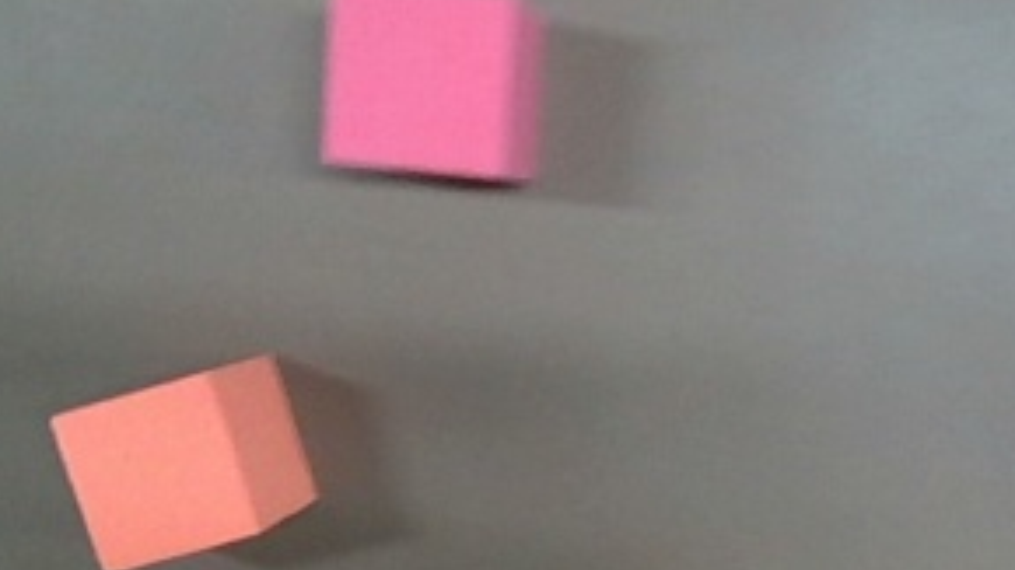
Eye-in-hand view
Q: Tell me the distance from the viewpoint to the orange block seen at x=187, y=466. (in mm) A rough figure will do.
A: Looking through the camera, the orange block seen at x=187, y=466 is about 459 millimetres away.
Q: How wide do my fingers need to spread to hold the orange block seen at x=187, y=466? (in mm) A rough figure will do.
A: The breadth of the orange block seen at x=187, y=466 is about 79 millimetres.
